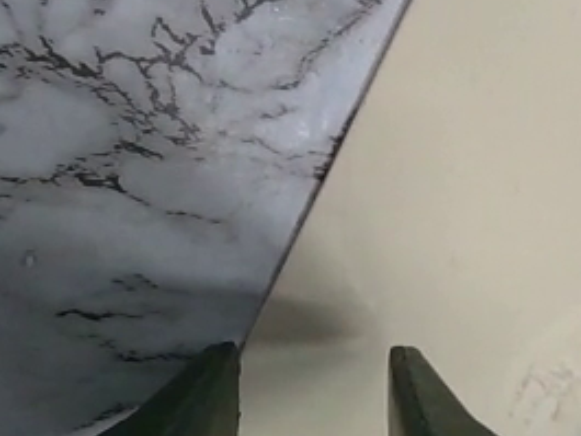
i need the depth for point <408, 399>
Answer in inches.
approximately 4.6 in
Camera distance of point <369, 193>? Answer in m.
approximately 0.151 m
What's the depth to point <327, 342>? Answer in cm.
approximately 16.1 cm
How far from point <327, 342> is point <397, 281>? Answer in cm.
approximately 1.8 cm
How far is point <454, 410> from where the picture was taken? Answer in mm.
approximately 108 mm
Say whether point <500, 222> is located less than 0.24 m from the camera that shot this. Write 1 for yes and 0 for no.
1
